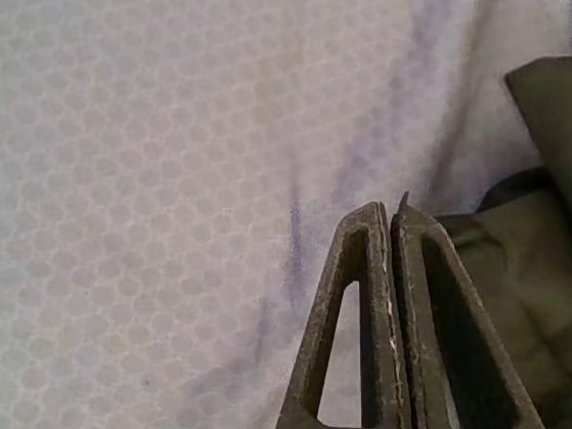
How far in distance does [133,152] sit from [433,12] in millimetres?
132

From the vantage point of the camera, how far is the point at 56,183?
213 mm

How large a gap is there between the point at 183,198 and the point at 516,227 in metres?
0.109

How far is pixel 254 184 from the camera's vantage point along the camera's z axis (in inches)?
8.97

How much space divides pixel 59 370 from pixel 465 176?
0.157m

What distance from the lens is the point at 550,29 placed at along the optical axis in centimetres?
28.1

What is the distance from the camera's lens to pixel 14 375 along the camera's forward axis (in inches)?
7.72

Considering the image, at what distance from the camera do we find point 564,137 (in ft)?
0.695

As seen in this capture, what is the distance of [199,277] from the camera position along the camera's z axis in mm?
216

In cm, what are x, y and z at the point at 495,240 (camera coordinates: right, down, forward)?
(6.7, 0.8, 20.6)

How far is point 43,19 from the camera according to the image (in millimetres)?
224

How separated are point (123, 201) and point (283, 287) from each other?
0.193ft

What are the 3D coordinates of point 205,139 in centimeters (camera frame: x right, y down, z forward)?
(-2.7, -2.5, 22.8)

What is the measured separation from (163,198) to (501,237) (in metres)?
0.110

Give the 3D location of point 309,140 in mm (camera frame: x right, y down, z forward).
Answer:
(9, -26, 237)

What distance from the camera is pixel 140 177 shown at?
0.719 ft

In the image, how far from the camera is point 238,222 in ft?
0.732
